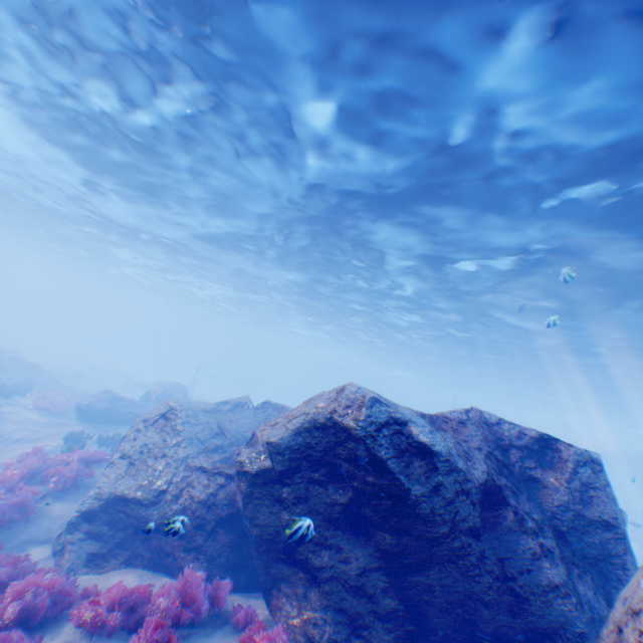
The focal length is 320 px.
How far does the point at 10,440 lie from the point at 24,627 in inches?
472

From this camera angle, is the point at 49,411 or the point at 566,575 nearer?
the point at 566,575

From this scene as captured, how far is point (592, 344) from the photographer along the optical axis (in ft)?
65.5

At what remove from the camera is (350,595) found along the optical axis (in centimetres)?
504

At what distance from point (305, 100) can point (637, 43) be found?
7172mm

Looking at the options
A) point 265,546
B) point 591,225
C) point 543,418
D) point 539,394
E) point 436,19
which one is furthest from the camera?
point 543,418

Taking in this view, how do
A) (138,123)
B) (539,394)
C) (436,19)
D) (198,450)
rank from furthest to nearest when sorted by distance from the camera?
(539,394) > (138,123) > (198,450) > (436,19)

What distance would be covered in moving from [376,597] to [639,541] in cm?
3455

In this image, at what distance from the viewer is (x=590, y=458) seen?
5.73 meters

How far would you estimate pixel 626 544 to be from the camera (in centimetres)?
571

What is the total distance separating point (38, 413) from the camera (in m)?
17.3

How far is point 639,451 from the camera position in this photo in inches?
1384

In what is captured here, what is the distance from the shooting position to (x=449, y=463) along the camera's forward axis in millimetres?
4664

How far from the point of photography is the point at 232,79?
924cm

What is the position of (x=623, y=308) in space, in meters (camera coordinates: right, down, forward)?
(14.02, -0.58, 14.93)

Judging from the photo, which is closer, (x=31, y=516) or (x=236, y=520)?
(x=236, y=520)

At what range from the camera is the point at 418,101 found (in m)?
8.24

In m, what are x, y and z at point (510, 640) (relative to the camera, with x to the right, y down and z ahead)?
(2.69, 4.52, 4.56)

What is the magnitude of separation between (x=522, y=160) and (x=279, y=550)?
11149mm

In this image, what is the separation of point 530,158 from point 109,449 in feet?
64.7

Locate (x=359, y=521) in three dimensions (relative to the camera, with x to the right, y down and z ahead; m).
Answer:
(0.60, 3.20, 5.13)

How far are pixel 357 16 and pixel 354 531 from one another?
10.0 metres

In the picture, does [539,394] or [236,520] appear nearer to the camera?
[236,520]
